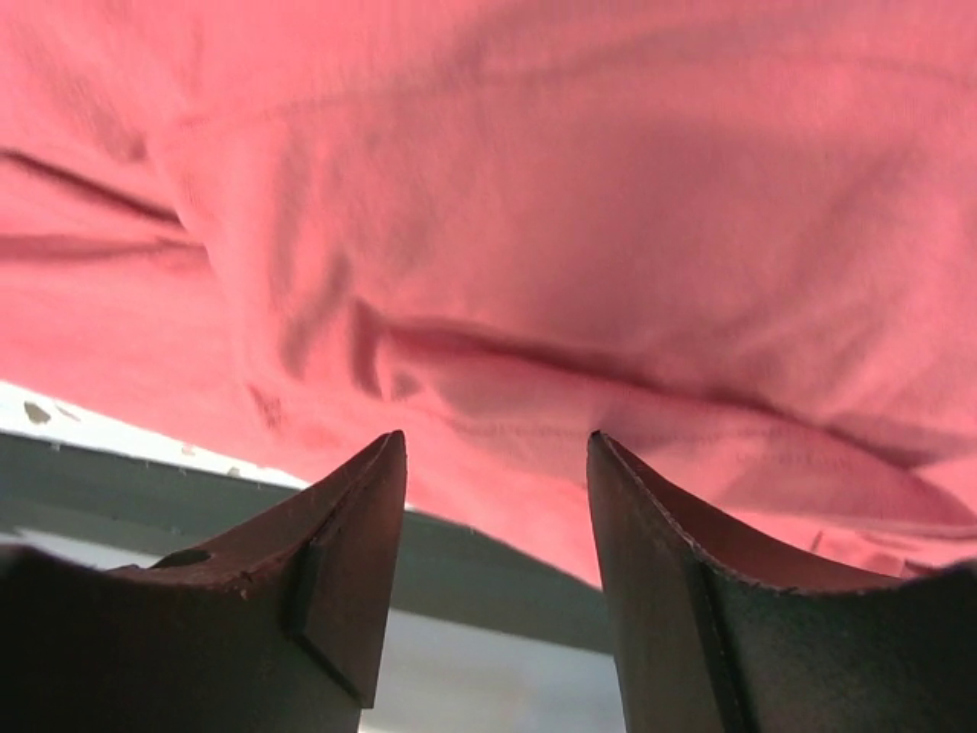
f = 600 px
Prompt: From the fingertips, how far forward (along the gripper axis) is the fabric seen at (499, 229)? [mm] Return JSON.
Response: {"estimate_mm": 27}

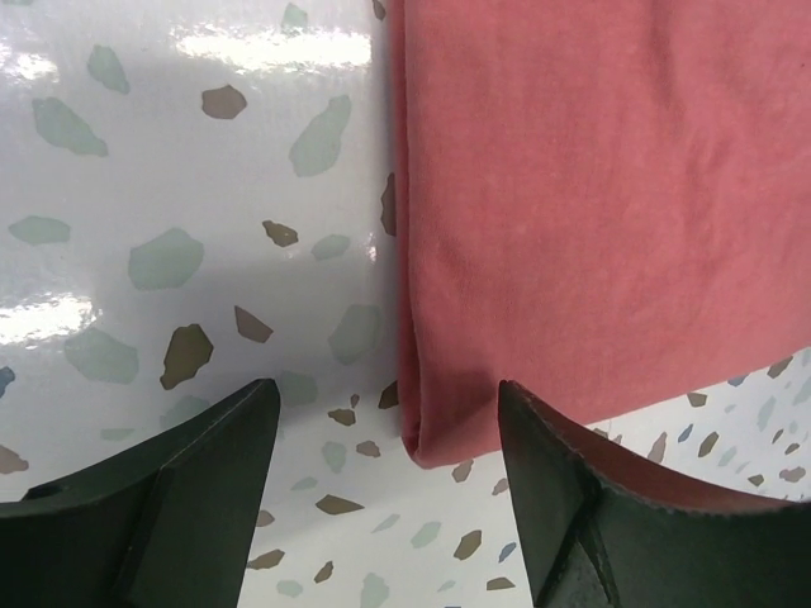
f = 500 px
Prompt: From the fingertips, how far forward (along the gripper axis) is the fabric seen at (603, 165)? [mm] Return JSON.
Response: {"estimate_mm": 65}

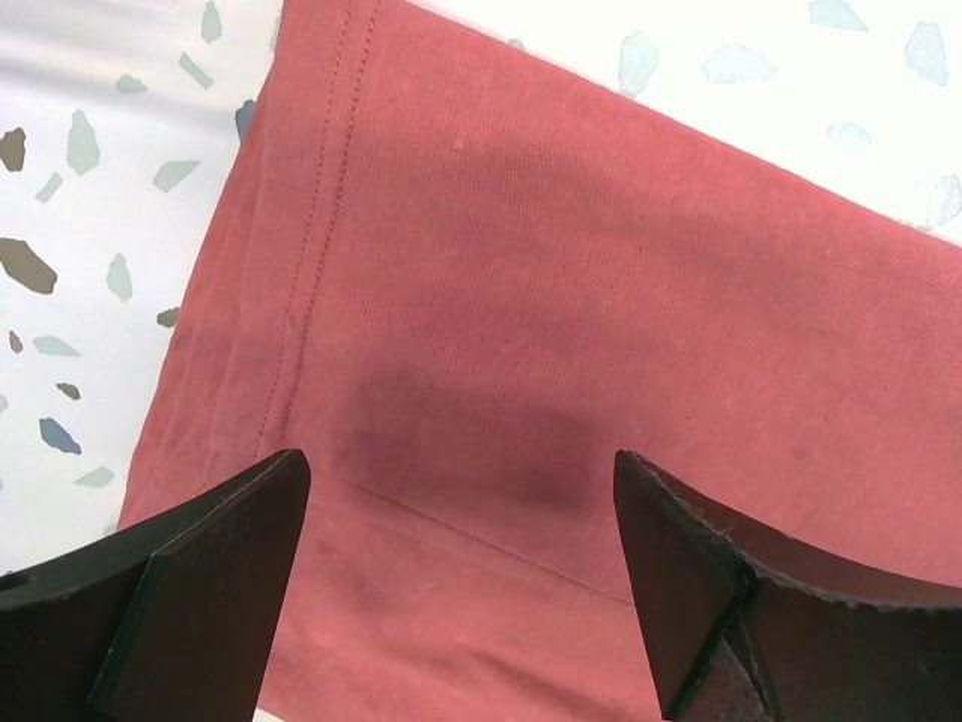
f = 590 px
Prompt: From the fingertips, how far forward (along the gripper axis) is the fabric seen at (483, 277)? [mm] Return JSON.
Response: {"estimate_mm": 46}

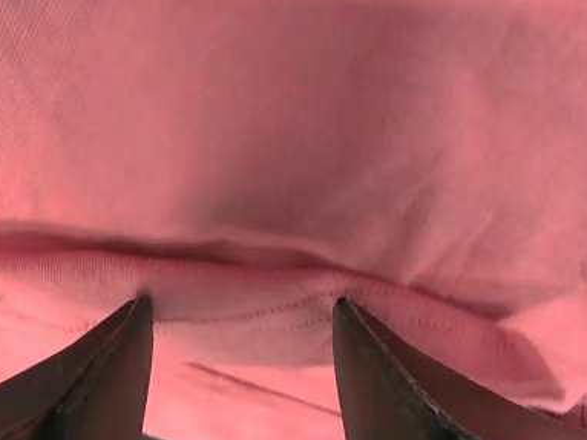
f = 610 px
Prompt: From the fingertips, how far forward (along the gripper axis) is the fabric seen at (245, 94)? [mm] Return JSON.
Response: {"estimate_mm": 12}

